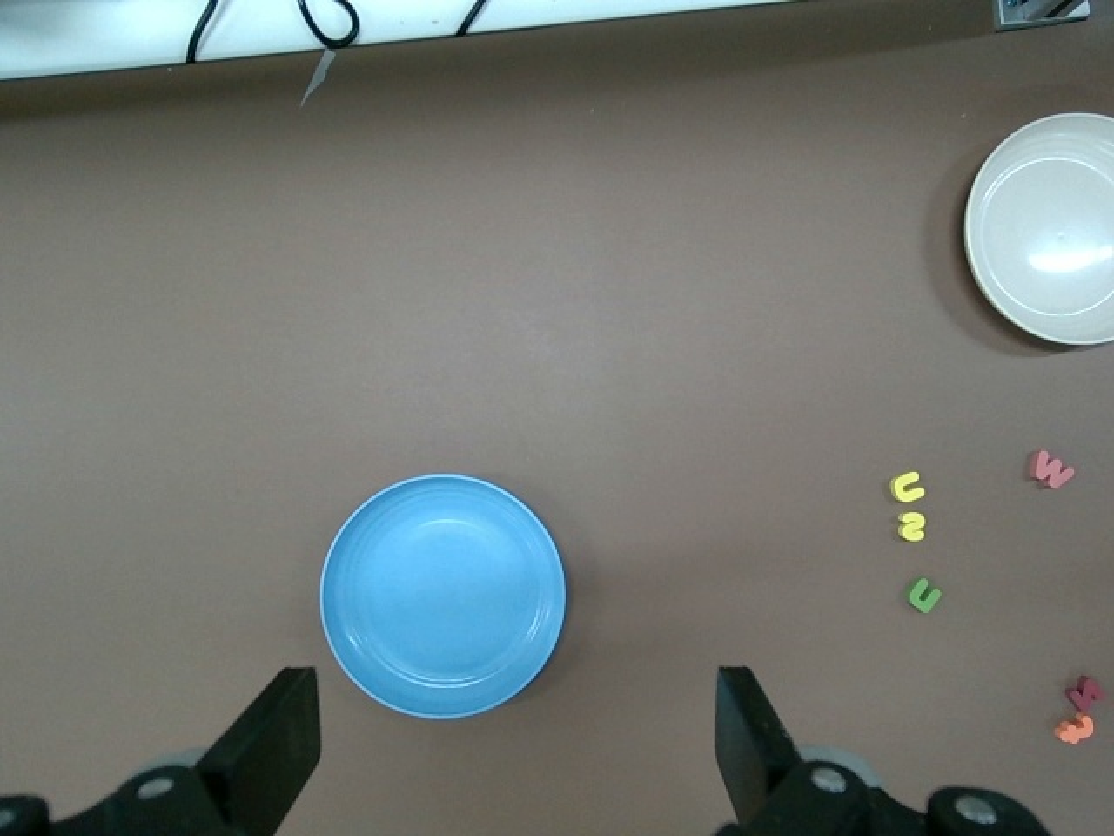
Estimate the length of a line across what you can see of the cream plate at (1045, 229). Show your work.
Physical size ≈ 18.8 cm
Edges: (1038, 119), (1038, 338)
Size in pixels = 338 - 119 = 219 px
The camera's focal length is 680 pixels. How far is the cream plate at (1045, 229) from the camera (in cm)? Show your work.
Depth = focal length · physical size / size in pixels = 680 · 18.8 / 219 = 58.4 cm
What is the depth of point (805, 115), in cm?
58.2
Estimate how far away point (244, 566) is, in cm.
56.3
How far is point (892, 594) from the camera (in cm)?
57.8
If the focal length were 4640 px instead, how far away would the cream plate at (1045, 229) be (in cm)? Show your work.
Depth = focal length · physical size / size in pixels = 4640 · 18.8 / 219 = 398.3 cm
